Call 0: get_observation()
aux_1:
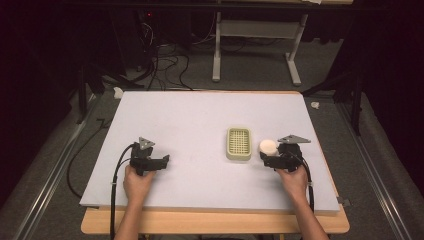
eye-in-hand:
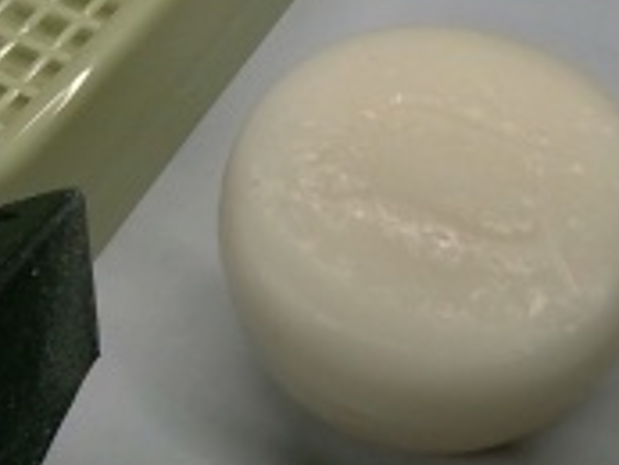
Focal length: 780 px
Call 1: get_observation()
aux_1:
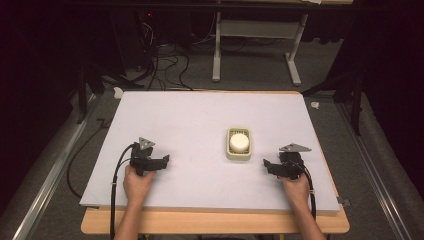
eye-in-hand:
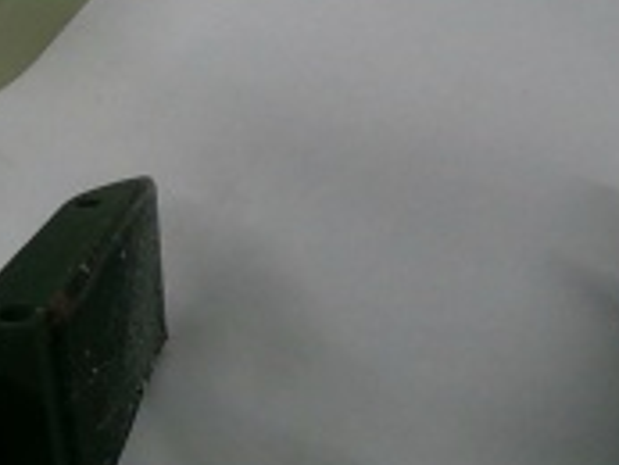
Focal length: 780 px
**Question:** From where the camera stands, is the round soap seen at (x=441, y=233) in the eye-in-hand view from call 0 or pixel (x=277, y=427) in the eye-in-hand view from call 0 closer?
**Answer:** the round soap seen at (x=441, y=233) in the eye-in-hand view from call 0

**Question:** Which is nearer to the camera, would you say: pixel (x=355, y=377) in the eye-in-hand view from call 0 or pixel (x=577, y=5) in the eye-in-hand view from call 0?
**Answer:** pixel (x=355, y=377) in the eye-in-hand view from call 0

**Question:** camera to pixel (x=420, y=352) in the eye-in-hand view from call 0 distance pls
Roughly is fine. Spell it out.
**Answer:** ten centimetres

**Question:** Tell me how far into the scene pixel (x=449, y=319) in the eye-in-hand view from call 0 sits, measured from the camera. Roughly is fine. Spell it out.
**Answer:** ten centimetres

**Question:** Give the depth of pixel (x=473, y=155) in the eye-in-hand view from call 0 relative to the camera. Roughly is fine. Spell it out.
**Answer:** eleven centimetres

